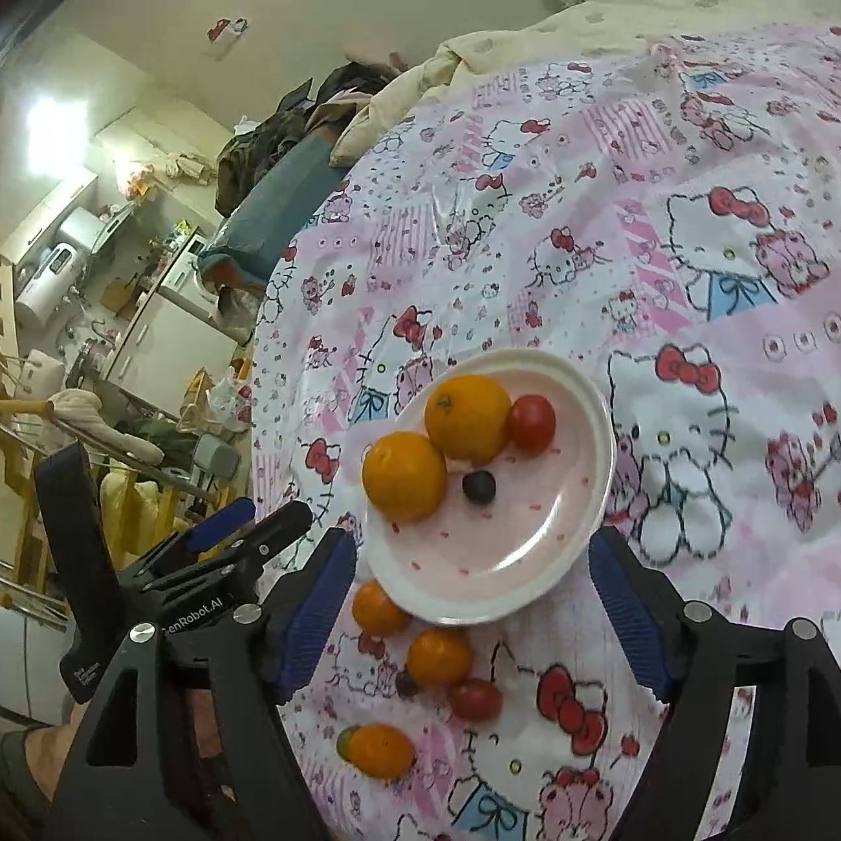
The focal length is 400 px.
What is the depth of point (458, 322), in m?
0.341
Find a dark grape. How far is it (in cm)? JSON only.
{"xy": [479, 486], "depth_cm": 26.7}
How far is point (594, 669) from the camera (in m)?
0.180
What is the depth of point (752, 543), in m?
0.160
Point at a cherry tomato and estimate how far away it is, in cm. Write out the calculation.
Pixel: (531, 424)
Opposite edges: (531, 394), (531, 457)
Size in pixels = 457 - 394 = 63 px
Actual size: about 4.2 cm
Distance from the camera = focal length * actual size / size in pixels = 400 * 4.2 / 63 = 26.7 cm
